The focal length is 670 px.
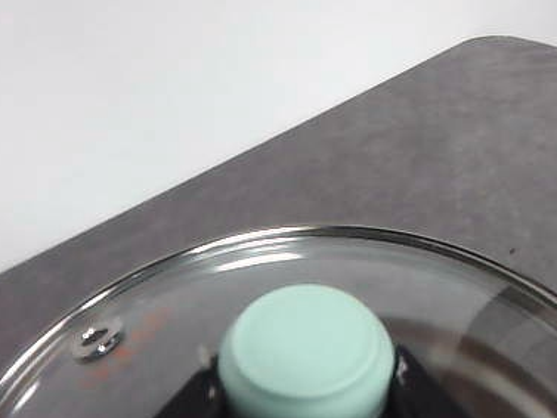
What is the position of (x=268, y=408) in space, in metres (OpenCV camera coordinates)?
(-0.002, 0.030, 0.102)

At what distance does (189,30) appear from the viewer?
58.6 centimetres

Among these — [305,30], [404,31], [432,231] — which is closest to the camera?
[432,231]

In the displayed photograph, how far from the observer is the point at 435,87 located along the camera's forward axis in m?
0.75

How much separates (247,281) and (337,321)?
8.1 cm

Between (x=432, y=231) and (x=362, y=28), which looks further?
(x=362, y=28)

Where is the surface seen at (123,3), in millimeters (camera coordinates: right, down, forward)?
(-122, -162, 538)

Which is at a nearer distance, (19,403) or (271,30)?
(19,403)

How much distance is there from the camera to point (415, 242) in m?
0.19

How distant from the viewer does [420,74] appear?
2.564 feet

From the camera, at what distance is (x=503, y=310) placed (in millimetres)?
182

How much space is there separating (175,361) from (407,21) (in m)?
0.66

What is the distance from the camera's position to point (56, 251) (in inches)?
22.55

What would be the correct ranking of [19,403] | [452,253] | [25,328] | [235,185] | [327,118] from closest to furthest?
[19,403], [452,253], [25,328], [235,185], [327,118]

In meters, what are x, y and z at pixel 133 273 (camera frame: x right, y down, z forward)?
(-0.041, 0.019, 0.193)

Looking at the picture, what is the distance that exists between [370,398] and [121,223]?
51.5cm

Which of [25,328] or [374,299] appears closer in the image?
[374,299]

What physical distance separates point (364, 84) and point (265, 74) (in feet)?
0.49

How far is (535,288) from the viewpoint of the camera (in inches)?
7.04

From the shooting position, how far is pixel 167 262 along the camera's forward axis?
19.6cm

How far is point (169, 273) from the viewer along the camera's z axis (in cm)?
19.4

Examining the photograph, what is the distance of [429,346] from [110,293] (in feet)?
0.30

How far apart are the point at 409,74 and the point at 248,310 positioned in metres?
0.71
